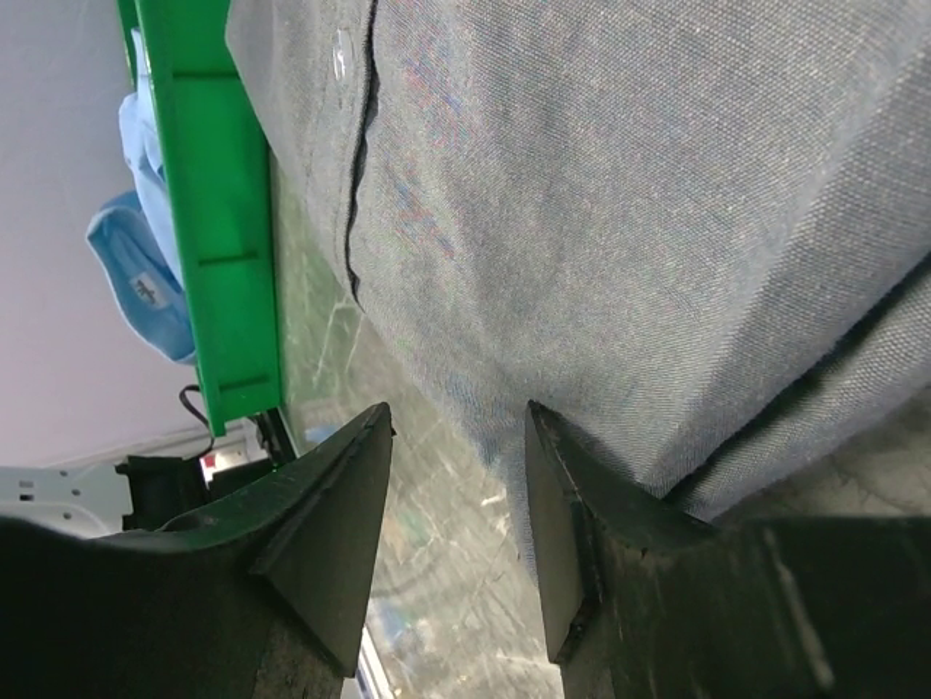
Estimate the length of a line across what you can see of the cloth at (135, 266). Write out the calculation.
Actual span ~ 13.9 cm
Edge pixels: (106, 204), (181, 363)
Apparent span = sqrt((181 - 106)**2 + (363 - 204)**2) = 176 px
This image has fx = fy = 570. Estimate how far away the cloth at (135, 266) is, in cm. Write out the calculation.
Distance = focal length * actual span / apparent span = 570 * 13.9 / 176 = 45.0 cm
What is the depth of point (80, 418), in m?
0.72
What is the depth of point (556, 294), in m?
0.12
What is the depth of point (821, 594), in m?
0.03
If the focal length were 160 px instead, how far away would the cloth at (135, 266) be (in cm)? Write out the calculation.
Distance = focal length * actual span / apparent span = 160 * 13.9 / 176 = 12.6 cm
